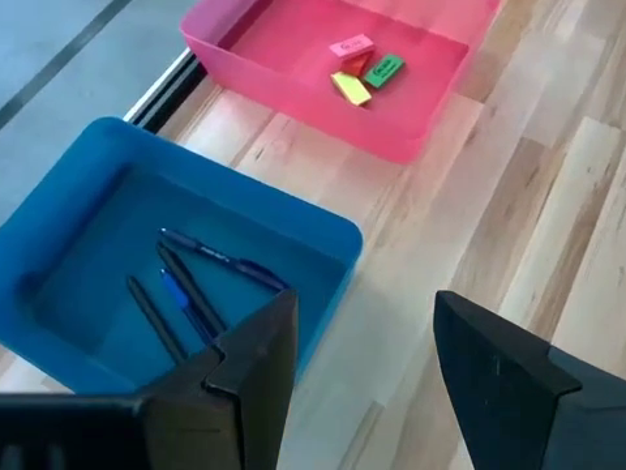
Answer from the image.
<question>How far does the TCP still need to travel forward to reach the level of the green eraser near <391, 63>?</question>
<answer>37.5cm.</answer>
<question>Ignoring left-right and up-down, how far ahead of the fingers along the approach axis is the yellow eraser near <348, 84>?</question>
<answer>36.2cm.</answer>
<question>In the tool frame, what's the up-or-down component of the offset to the green eraser near <391, 63> from the tool axis?</question>
<answer>7.7cm up.</answer>
<question>How far above or below the gripper's pointing line does the yellow eraser near <348, 84> sit in the in-hand camera?</question>
<answer>5.7cm up.</answer>
<question>In 3D, how far are the fingertips from the blue bin near <38, 291>?</question>
<answer>37.2cm.</answer>
<question>Left or right of the gripper: the green eraser near <391, 63>?</question>
<answer>Right.</answer>
